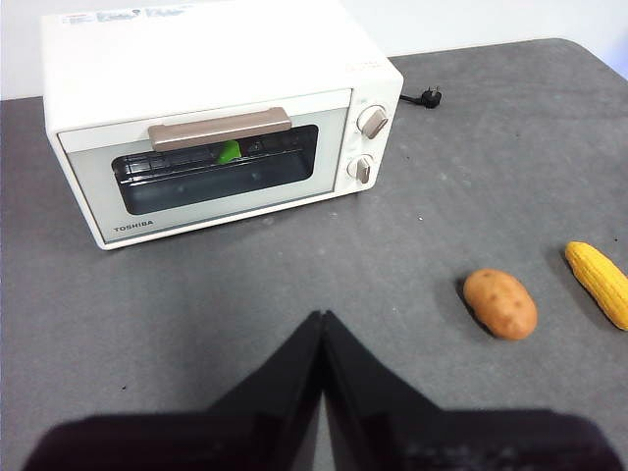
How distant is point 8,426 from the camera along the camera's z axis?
1.393 ft

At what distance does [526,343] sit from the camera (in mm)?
535

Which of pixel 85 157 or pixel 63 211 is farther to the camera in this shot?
pixel 63 211

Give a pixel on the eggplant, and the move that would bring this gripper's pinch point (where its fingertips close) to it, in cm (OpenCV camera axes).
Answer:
[228, 151], offset (-10.4, -12.3, 36.9)

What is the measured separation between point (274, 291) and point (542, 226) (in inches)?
16.08

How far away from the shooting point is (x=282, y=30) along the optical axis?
53.1cm

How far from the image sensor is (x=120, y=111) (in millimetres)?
410

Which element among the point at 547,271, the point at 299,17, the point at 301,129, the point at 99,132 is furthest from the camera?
the point at 547,271

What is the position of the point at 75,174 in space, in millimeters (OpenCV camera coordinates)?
(-236, -59, 430)

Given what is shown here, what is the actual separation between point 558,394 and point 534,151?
432 millimetres

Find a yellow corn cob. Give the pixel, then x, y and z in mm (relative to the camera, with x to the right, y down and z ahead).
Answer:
(599, 281), at (352, 58, 568)

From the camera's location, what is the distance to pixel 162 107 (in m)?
0.42

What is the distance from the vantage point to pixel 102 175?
1.452 feet

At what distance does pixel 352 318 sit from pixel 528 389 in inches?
8.23

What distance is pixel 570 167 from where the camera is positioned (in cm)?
75.1

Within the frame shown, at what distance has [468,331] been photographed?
21.17 inches

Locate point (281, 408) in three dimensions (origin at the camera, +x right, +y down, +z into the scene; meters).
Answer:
(-0.007, 0.030, 0.079)

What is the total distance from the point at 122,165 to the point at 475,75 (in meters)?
0.74

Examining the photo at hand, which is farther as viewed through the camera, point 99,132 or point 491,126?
point 491,126

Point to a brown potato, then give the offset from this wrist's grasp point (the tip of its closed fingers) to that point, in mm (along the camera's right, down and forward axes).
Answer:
(499, 303), offset (201, 47, 382)

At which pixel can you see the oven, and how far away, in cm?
(197, 44), 49.5 cm
